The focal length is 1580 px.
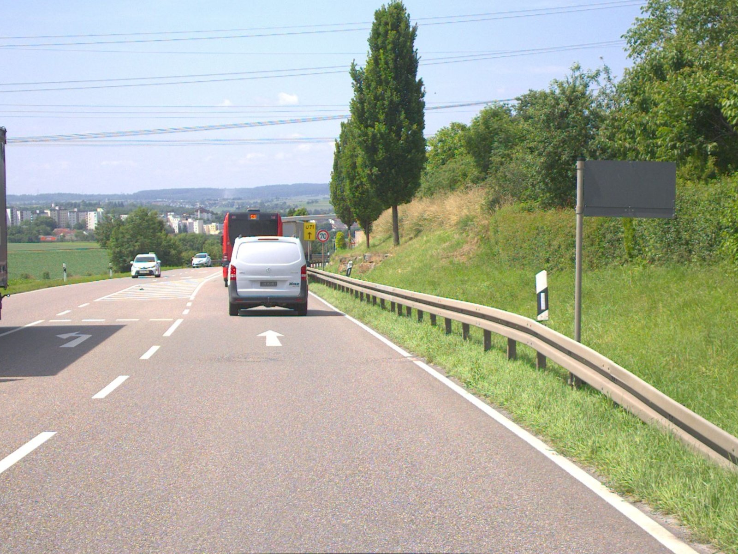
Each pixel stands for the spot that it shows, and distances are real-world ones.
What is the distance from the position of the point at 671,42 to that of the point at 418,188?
29756 mm

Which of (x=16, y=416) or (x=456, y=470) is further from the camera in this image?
(x=16, y=416)

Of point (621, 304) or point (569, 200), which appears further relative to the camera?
point (569, 200)

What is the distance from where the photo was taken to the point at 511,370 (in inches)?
710

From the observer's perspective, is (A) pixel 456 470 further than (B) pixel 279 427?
No

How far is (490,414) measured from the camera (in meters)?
14.8

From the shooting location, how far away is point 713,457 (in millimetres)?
10380

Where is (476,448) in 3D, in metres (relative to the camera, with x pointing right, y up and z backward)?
(0.83, -1.31, -12.20)

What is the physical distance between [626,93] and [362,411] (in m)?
35.5

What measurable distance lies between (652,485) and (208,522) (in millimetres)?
2661

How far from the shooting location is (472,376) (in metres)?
18.5

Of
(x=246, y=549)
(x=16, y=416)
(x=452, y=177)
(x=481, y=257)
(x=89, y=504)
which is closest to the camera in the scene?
(x=246, y=549)

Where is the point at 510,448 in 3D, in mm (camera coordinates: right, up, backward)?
(1084, -1306, -12157)

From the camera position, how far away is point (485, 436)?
1291cm

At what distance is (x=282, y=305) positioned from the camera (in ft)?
121

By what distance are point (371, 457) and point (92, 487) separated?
2361 mm

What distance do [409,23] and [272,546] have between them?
6183 cm

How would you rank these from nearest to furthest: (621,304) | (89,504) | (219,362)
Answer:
1. (89,504)
2. (219,362)
3. (621,304)

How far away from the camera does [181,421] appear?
14.1 metres

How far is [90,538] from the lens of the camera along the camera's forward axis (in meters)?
8.31

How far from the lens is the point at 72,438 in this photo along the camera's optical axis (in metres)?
12.7

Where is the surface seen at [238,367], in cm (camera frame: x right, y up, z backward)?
(-169, -117, -2049)

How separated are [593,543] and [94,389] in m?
10.1
